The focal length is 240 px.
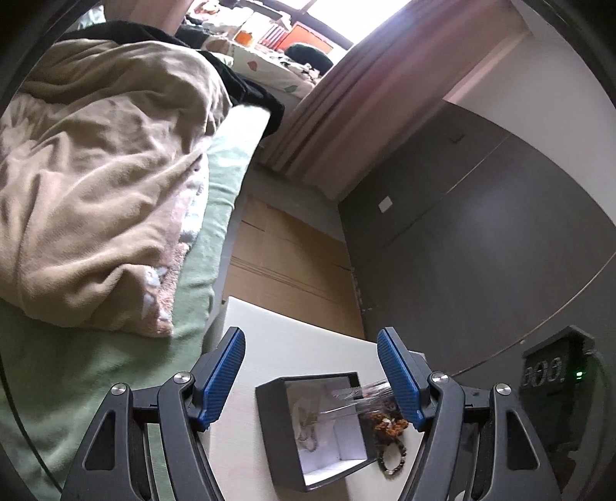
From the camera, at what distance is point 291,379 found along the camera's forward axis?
0.673ft

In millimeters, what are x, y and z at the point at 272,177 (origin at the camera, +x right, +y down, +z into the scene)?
(-244, -590, 1468)

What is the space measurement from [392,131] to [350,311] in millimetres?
1139

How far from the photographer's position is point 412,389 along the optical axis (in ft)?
0.23

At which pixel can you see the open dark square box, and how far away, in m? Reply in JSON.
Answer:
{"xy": [277, 424], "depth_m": 0.182}

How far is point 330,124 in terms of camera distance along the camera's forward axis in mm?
1238

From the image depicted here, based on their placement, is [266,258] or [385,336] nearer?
[385,336]

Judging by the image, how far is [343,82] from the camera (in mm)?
1016

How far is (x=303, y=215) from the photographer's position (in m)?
1.42

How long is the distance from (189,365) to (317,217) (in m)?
1.37

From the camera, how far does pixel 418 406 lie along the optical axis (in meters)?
0.07

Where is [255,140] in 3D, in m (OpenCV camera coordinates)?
(-0.165, -0.386, 0.636)

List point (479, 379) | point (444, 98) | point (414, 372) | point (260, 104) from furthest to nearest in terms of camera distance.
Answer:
point (444, 98) > point (260, 104) > point (479, 379) > point (414, 372)

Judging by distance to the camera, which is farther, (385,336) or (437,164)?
(437,164)

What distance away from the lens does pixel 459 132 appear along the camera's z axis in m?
0.97

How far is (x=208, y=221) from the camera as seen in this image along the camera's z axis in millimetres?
344

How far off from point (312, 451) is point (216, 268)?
0.27 meters

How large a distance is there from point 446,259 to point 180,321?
0.96m
